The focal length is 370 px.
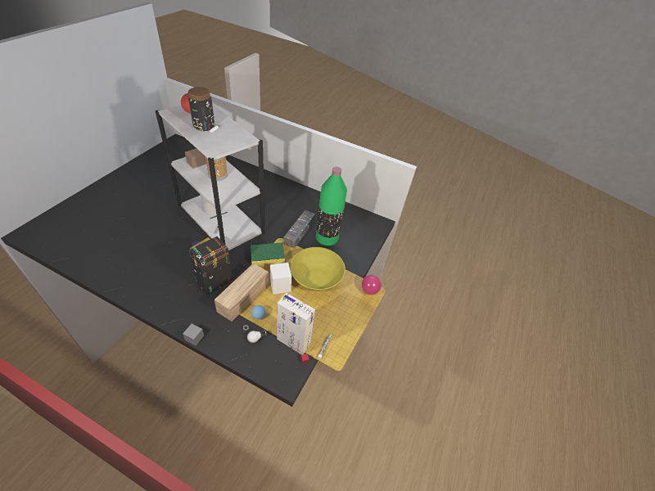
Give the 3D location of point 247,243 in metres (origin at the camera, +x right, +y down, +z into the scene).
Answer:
(-0.291, -0.007, 1.354)

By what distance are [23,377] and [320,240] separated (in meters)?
0.909

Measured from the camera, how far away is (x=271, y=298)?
1201 millimetres

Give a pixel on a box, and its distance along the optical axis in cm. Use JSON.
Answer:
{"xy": [299, 229], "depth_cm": 137.6}

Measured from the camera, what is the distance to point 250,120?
1531mm

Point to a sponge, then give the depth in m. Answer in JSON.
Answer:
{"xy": [268, 254], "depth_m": 1.284}

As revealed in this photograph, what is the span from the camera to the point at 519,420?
1.936 metres

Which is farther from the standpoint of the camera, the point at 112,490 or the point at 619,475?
the point at 619,475

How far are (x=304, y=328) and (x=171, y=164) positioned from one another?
0.776 meters

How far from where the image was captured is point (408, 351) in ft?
7.031

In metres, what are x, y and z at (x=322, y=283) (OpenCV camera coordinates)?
(-0.018, 0.129, 1.258)

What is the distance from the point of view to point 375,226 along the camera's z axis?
1488mm

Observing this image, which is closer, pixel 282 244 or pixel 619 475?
pixel 282 244

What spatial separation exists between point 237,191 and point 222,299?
371 mm

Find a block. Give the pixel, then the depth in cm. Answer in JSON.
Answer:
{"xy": [241, 292], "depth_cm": 112.4}

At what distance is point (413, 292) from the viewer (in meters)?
2.442

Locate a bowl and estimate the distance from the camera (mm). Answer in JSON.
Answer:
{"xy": [317, 268], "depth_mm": 1300}

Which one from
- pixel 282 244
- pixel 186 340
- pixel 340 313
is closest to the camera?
pixel 186 340

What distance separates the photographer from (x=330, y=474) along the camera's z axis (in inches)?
66.11

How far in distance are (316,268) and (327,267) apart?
37 millimetres

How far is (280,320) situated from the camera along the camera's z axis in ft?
3.338
